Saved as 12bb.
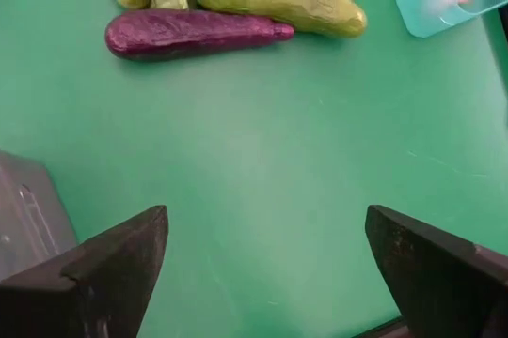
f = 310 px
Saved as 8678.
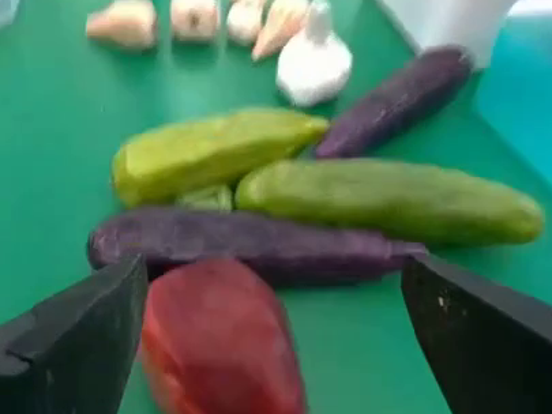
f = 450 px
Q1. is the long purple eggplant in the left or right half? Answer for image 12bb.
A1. left

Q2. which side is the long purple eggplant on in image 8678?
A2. right

